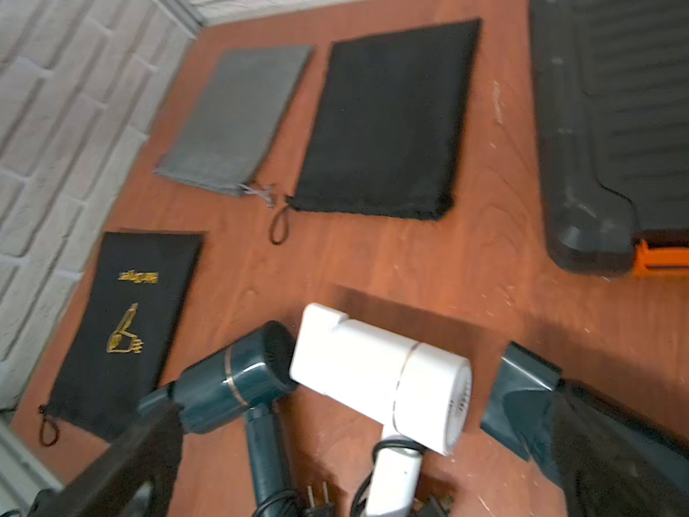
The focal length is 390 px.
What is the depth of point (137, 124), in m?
0.754
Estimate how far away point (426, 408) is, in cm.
27.7
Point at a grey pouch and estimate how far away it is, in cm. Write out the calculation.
Position in the image: (212, 159)
Edges: (201, 187), (260, 48)
Apparent size = √((260 − 201)² + (187 − 48)²) = 151 px
Real size ≈ 23.3 cm
Distance from the camera = focal length × real size ÷ apparent size = 390 × 23.3 ÷ 151 = 60.2 cm
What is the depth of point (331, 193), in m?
0.440
